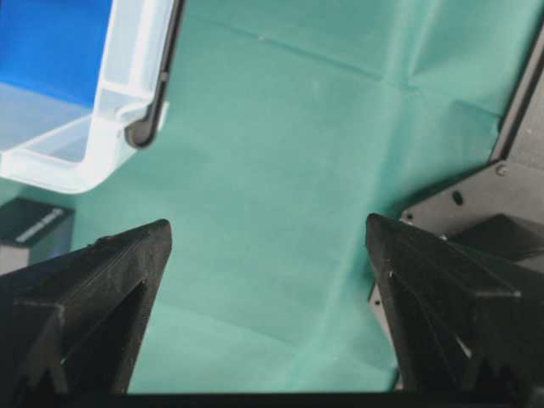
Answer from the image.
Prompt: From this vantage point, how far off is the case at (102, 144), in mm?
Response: roughly 283 mm

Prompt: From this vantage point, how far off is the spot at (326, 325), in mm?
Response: roughly 487 mm

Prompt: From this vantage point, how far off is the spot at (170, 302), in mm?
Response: roughly 488 mm

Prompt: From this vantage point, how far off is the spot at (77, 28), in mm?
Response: roughly 411 mm

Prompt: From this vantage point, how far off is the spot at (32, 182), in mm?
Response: roughly 287 mm

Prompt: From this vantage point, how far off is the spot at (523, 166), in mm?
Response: roughly 419 mm

